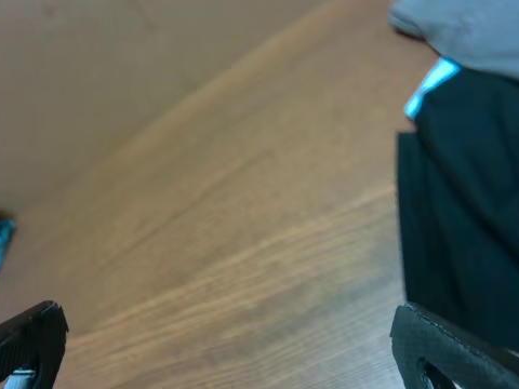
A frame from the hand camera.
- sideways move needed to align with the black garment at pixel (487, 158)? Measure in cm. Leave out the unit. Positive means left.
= -16.0
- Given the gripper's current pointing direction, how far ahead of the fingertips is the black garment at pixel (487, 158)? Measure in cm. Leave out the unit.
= 13.4
